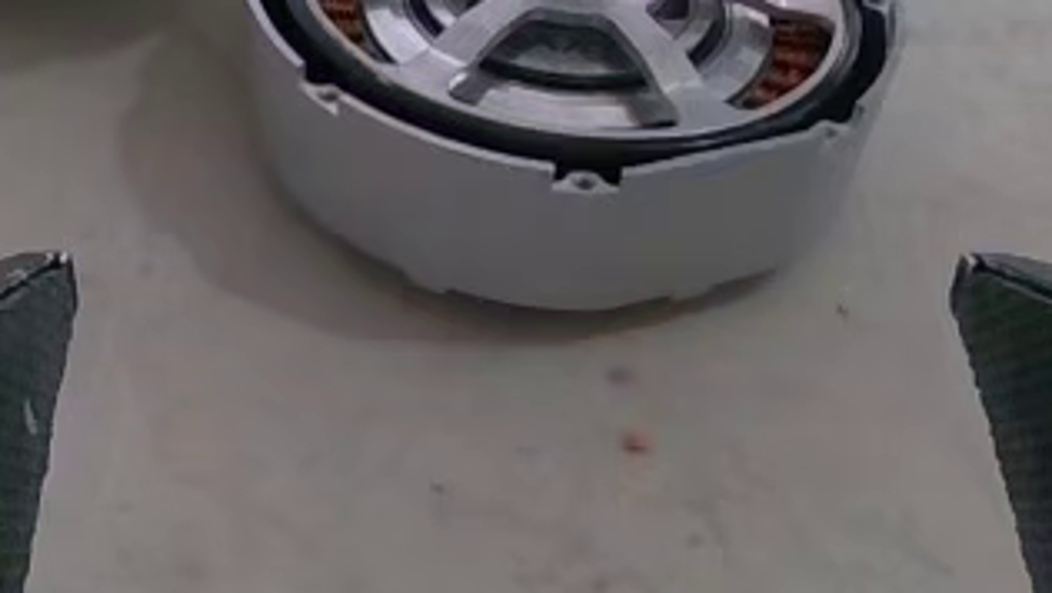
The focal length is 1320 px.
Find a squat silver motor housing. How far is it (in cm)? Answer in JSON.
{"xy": [530, 171], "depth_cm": 15.8}
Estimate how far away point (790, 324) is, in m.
0.178
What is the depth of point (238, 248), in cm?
18.6
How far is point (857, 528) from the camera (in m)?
0.154
